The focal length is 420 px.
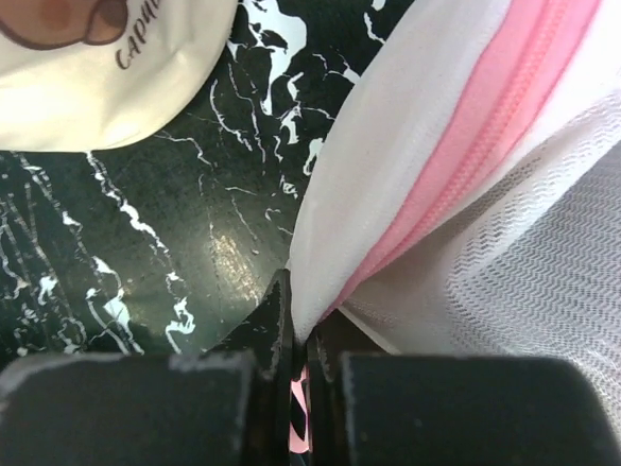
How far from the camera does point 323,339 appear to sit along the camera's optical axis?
91 mm

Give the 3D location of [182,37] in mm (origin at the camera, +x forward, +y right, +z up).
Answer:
(179, -56, 85)

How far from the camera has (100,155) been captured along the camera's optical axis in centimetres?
23.4

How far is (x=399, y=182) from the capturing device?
0.293ft

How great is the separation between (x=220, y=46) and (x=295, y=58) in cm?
3.8

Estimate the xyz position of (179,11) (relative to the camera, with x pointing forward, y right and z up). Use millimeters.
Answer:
(171, -55, 93)

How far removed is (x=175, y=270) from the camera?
0.806ft

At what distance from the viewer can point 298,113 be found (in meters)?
0.216

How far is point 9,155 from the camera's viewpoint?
24.0 cm

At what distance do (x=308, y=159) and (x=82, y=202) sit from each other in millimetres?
137

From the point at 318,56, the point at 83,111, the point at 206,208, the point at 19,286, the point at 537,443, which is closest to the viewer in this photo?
the point at 537,443

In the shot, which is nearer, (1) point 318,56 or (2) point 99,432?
(2) point 99,432

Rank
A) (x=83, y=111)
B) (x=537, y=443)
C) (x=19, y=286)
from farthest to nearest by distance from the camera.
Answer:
(x=19, y=286)
(x=83, y=111)
(x=537, y=443)

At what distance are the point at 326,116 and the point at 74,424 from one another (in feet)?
0.657

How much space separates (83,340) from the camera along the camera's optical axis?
10.45 inches

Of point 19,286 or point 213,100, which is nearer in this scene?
point 213,100

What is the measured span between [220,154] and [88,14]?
0.099 meters

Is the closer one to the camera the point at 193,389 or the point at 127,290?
the point at 193,389

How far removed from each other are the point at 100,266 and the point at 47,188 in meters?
0.056

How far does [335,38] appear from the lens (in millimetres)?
205

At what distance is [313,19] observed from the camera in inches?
8.04

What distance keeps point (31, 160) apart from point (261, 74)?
0.147 m

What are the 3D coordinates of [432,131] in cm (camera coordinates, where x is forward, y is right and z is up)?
(8.8, 2.6, 2.2)
